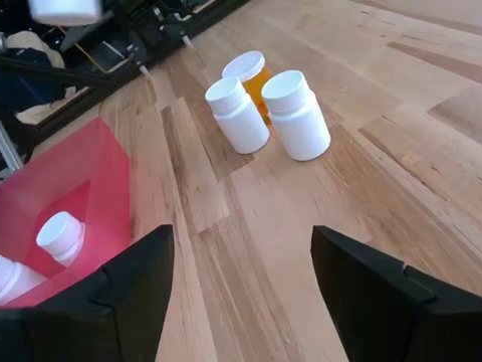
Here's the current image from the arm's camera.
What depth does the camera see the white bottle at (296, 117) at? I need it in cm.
25.7 cm

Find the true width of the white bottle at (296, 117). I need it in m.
0.037 m

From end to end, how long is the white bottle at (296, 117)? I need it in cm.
7.6 cm

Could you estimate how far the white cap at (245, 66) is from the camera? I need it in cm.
31.9 cm

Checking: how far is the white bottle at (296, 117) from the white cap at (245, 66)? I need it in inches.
3.7 in

